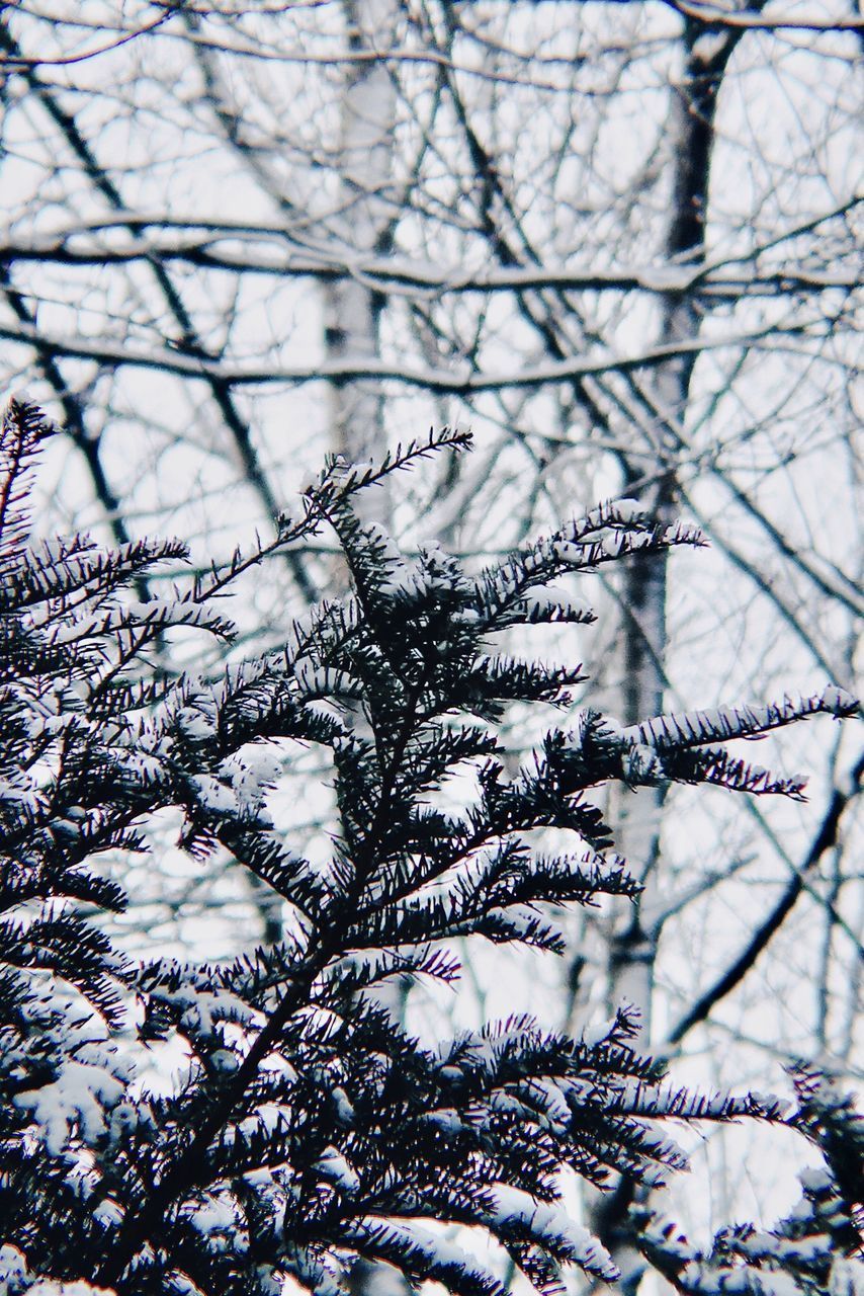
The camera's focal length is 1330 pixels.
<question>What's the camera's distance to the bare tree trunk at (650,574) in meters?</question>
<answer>About 4.4 meters.</answer>
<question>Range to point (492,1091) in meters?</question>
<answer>About 1.6 meters.</answer>
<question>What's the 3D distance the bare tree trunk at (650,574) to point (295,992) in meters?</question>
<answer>About 3.0 meters.</answer>
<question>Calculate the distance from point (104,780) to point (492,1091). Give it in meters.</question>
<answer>About 0.6 meters.</answer>
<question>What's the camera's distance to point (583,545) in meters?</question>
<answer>About 1.5 meters.</answer>
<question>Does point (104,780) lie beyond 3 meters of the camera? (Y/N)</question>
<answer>N.</answer>
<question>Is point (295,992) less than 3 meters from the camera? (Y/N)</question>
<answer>Y.</answer>
